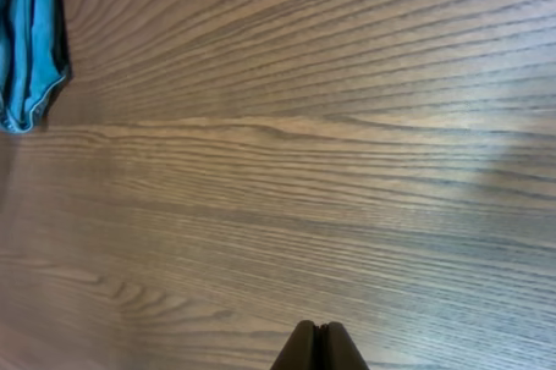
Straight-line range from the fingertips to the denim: 44.1 cm.
